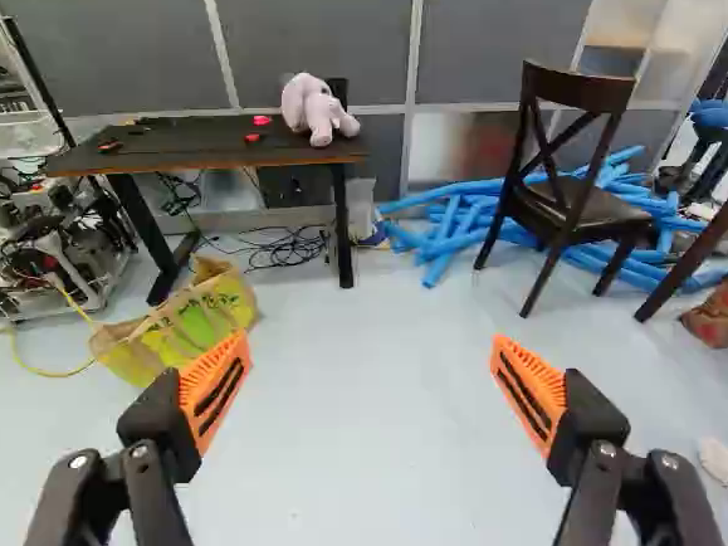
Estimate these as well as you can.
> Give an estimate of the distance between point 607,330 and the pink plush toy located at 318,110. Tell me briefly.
Just about 1.451 m.
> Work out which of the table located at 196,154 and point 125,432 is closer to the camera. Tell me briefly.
Point 125,432 is in front.
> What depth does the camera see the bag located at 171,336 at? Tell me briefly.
Depth: 1.006 m.
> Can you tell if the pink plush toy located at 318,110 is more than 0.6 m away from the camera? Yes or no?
Yes.
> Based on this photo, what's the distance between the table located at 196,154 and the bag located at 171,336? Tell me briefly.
Somewhere around 0.624 m.
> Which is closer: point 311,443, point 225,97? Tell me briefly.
Looks like point 311,443.
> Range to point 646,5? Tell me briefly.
That's 1.285 m.
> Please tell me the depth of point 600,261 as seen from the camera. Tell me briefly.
1.412 m or so.
